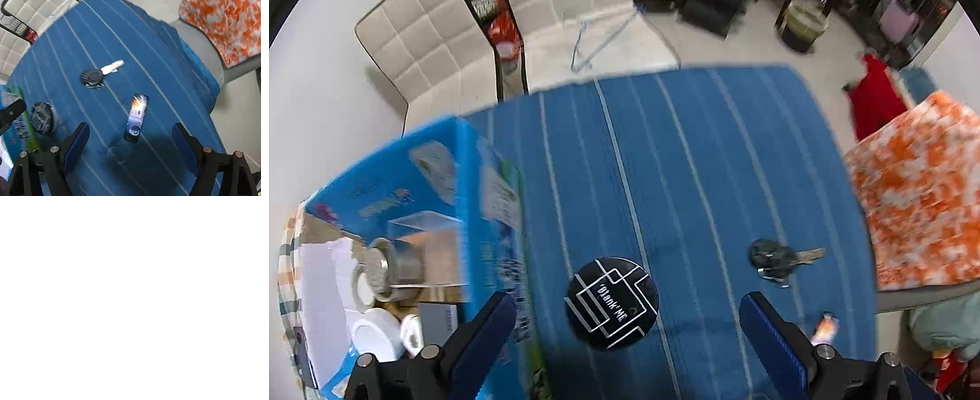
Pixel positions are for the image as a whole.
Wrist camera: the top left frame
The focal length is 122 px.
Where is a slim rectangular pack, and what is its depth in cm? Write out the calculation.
Pixel: (137, 117)
Opposite edges: (130, 141), (142, 94)
Size in pixels = √((142 - 130)² + (141 - 94)²) = 49 px
Real size ≈ 8.1 cm
Depth = focal length · real size / size in pixels = 122 · 8.1 / 49 = 20.2 cm
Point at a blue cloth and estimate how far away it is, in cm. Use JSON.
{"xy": [96, 36], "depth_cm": 22.9}
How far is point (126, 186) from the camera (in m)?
0.19
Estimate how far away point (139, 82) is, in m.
0.21
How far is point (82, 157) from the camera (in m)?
0.21
